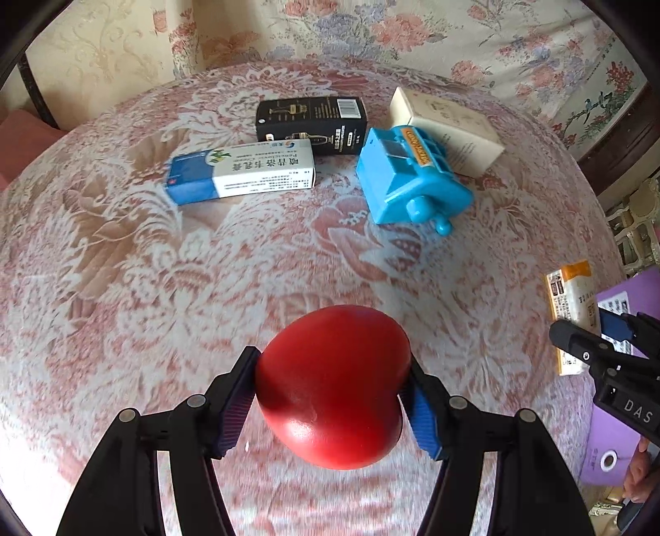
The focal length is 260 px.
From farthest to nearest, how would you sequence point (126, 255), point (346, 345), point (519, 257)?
point (519, 257)
point (126, 255)
point (346, 345)

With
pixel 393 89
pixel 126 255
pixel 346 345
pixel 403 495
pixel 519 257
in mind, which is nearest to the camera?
pixel 346 345

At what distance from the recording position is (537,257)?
0.191m

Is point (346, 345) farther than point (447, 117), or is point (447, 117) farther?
point (447, 117)

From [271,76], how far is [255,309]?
0.291 m

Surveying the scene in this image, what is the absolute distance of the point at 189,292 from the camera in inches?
5.75

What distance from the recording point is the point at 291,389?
0.077m

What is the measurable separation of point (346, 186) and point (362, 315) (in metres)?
0.122

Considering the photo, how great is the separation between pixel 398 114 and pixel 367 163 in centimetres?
6.7

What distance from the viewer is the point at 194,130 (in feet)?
0.660

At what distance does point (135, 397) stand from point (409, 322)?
18.9 cm

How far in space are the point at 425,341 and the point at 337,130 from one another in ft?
0.526

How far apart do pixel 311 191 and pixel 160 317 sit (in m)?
0.139

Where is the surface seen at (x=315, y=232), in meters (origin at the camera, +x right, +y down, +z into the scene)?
(-0.009, -0.024, 0.169)

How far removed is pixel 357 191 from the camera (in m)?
0.185

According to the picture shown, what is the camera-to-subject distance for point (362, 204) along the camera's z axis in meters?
0.180

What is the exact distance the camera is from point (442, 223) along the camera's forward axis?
169 mm

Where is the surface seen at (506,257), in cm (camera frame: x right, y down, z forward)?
(15.3, -1.1, 18.3)

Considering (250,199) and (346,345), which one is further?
(250,199)

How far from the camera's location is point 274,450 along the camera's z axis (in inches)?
4.57

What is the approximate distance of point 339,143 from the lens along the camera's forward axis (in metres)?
0.185

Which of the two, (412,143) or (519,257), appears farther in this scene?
(519,257)

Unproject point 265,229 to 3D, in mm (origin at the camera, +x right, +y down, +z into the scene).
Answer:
(-43, -26, 167)
